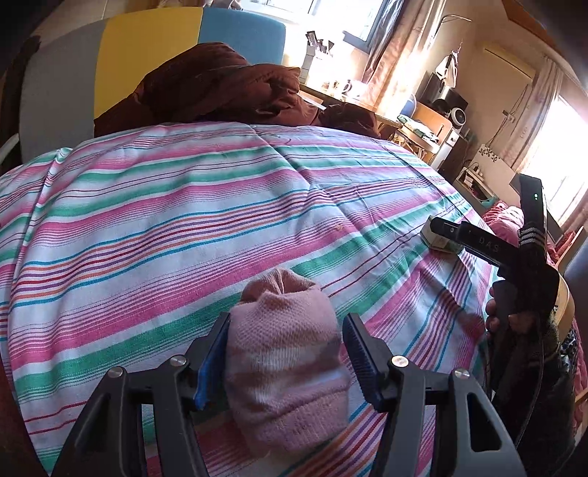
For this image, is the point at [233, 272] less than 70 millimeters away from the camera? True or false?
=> false
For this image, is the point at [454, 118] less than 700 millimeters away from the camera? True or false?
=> false
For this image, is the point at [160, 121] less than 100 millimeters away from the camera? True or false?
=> false
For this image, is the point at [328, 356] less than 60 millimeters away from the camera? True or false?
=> false
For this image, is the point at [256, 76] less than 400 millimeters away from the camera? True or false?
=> true
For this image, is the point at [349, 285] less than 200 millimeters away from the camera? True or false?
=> true
